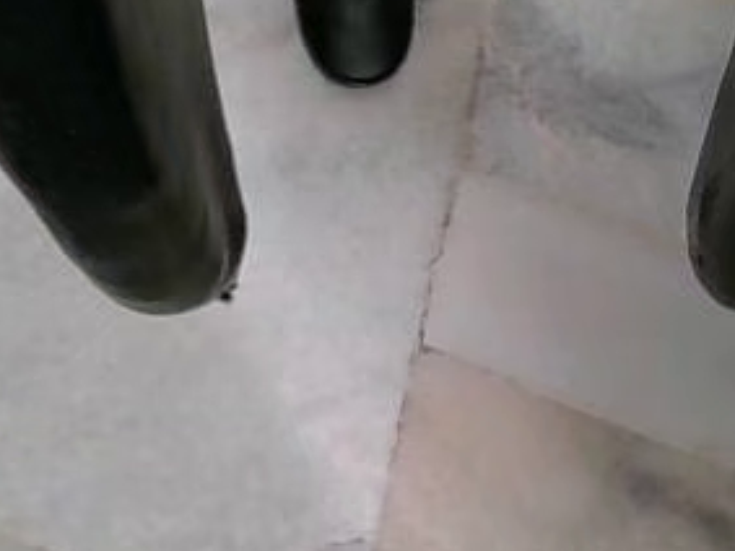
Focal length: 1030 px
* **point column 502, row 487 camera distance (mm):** 650
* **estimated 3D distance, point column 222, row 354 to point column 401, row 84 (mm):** 199
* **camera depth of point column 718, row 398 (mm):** 655
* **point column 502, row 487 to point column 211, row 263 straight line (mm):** 578
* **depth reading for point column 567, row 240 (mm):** 643
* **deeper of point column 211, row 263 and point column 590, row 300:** point column 590, row 300
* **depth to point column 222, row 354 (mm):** 642
